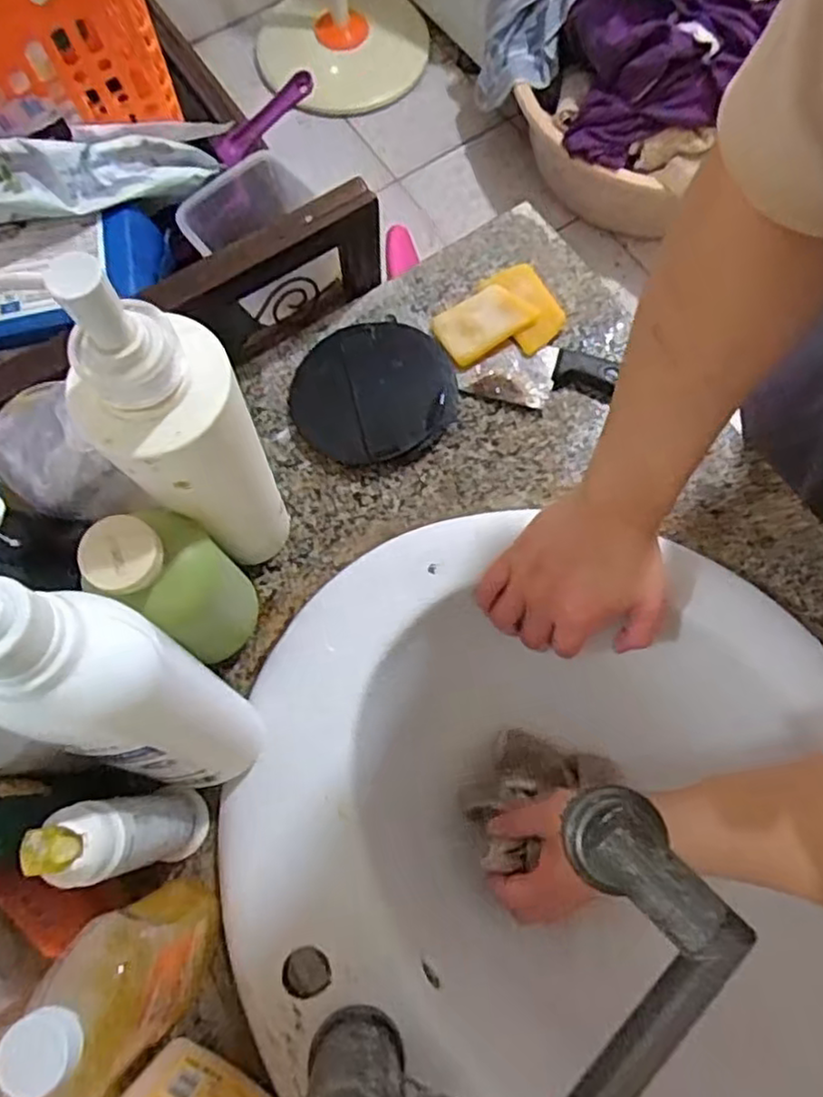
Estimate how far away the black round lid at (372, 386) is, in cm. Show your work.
Edges: (287, 397), (458, 397)
Physical span ≈ 13.3 cm
Span in pixels = 458 − 287 = 171 px
Focal length ≈ 690 px
Distance = focal length × physical span / span in pixels = 690 × 13.3 / 171 = 53.7 cm
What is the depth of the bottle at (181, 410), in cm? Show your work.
Edges: (55, 260), (271, 558)
Physical span ≈ 20.1 cm
Span in pixels = √((271 − 55)² + (558 − 260)²) = 368 px
Distance = focal length × physical span / span in pixels = 690 × 20.1 / 368 = 37.7 cm
